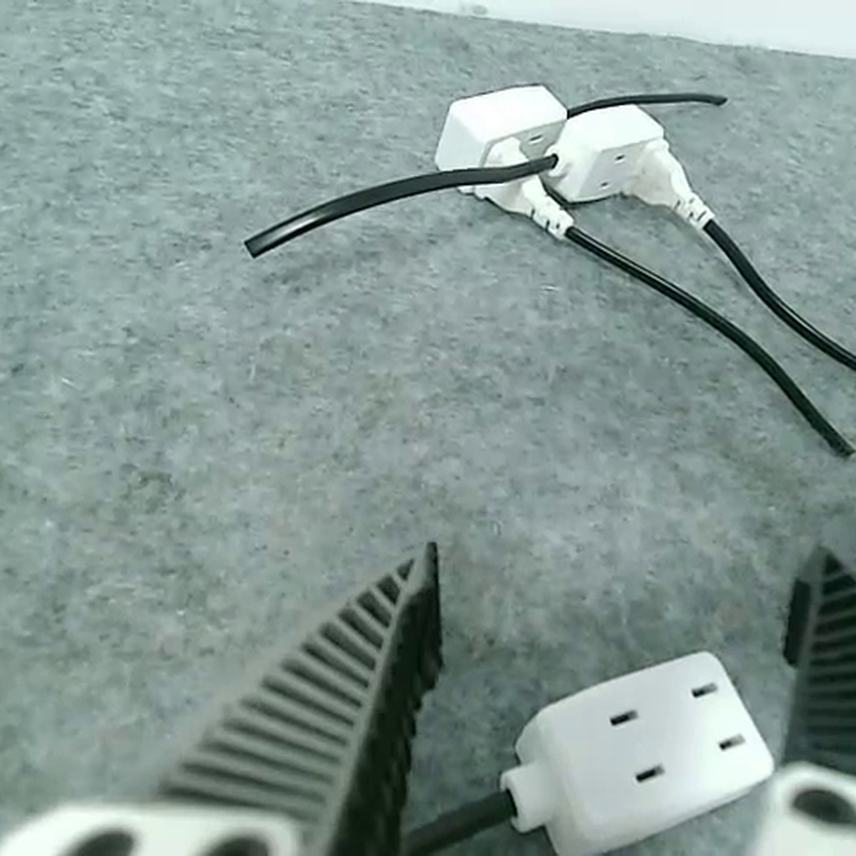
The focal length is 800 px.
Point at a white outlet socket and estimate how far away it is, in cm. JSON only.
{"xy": [641, 751], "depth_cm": 16.9}
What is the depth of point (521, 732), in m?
0.185
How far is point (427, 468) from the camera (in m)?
0.224
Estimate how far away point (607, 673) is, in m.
0.199
